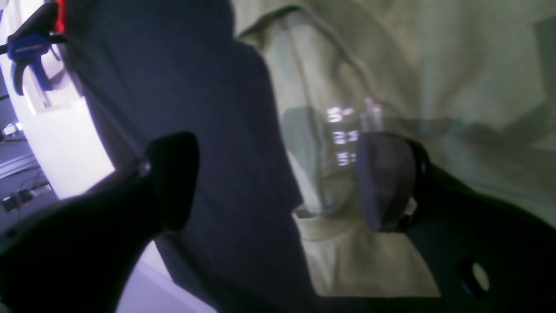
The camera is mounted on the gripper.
[request] What's the camera depth reading for the spot at x=212, y=94? Round it.
[reply] It's about 23 cm away.
[request] How far does the spot at x=260, y=98 lie from the point of view of this shot? Round it.
[reply] Maybe 20 cm.
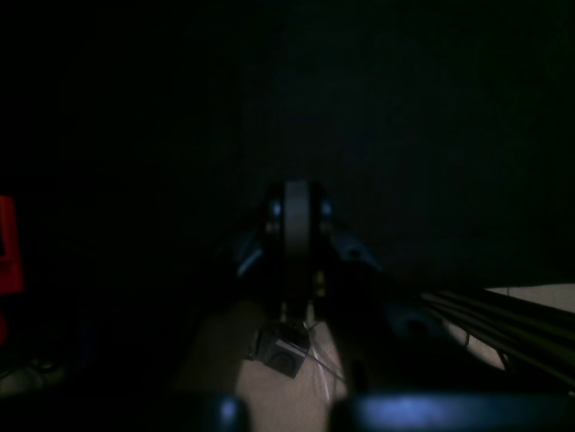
[request] What's the camera depth reading for the spot at x=470, y=181? Round it.
[reply] It's about 18 cm away.
[request] How far does the spot at x=514, y=162 lie from the point of view of this shot? Round it.
[reply] Maybe 18 cm.
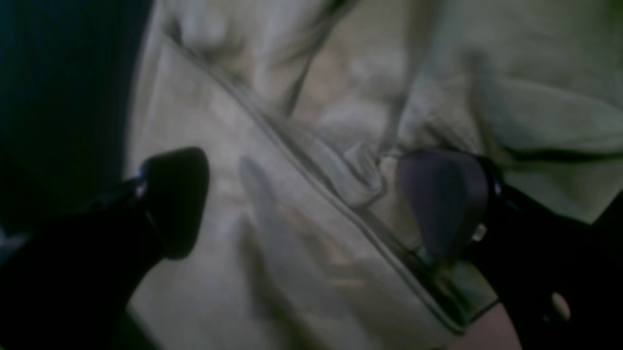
[request] What's the camera depth reading for the spot at x=98, y=129? Round it.
[reply] It's about 20 cm away.
[request] How far does the spot at x=71, y=173 lie from the point of view of this shot? Round it.
[reply] Maybe 23 cm.
